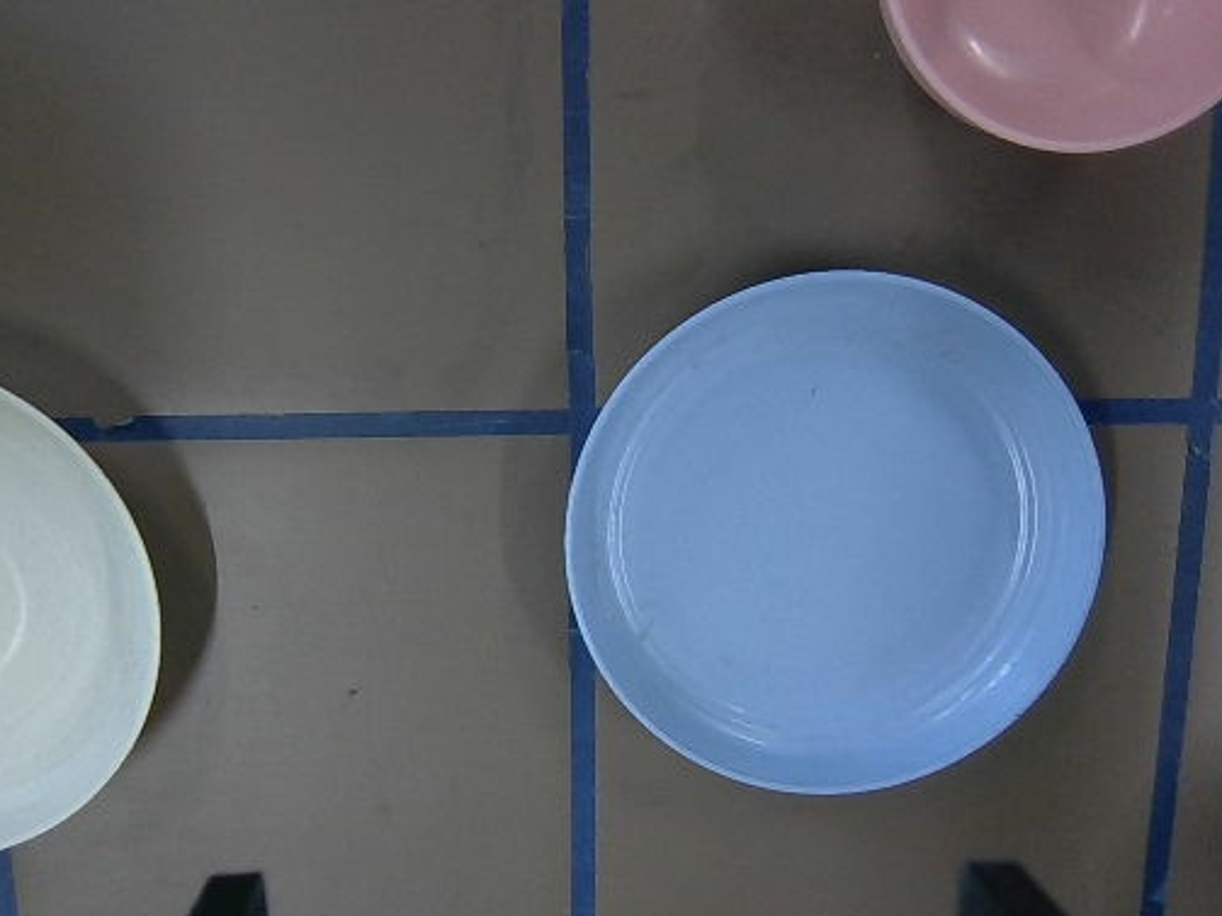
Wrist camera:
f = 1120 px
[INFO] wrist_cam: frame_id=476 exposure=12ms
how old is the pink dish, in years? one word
Unknown
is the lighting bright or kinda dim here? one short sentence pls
The lighting is fairly dim, with soft shadows around the dishes.
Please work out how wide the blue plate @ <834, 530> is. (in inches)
8.0 inches.
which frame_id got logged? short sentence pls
The logged frame_id is 476.
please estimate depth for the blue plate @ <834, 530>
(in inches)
17.5 inches.
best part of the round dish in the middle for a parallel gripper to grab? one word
Rim
